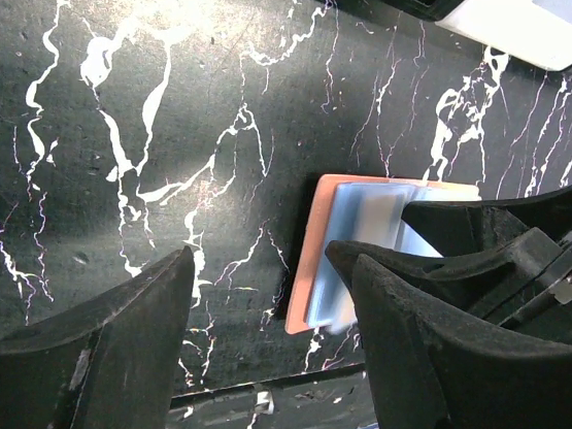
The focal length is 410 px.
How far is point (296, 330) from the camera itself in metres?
0.27

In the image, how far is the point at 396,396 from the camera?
0.10 m

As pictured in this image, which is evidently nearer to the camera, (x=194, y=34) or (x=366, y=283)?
(x=366, y=283)

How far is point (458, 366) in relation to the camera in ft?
0.21

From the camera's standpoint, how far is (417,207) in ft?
0.88

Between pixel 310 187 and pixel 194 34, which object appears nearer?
pixel 194 34

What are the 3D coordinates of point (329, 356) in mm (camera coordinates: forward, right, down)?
(300, 32, 105)

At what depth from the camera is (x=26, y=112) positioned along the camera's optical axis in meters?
0.16

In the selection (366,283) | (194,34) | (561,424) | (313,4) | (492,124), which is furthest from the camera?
(492,124)

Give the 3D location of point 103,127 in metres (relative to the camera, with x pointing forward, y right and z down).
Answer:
(0.176, -0.081, -0.038)

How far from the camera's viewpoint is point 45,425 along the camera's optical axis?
60mm

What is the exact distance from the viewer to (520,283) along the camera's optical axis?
13.4 cm

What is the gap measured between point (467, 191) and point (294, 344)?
17.2 centimetres

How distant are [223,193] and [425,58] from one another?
5.97 inches

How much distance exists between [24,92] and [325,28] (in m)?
0.14

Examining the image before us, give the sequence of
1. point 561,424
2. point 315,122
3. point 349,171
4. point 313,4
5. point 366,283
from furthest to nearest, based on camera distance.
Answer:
point 349,171 → point 315,122 → point 313,4 → point 366,283 → point 561,424

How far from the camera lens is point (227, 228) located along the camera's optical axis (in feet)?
0.73

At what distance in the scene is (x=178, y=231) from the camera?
21.0 centimetres

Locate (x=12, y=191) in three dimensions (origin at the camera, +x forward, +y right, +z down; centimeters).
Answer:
(16.7, -11.6, -1.0)

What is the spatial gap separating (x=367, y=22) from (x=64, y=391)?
0.22 m

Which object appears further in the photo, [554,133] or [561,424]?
[554,133]

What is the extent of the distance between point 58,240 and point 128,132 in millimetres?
59
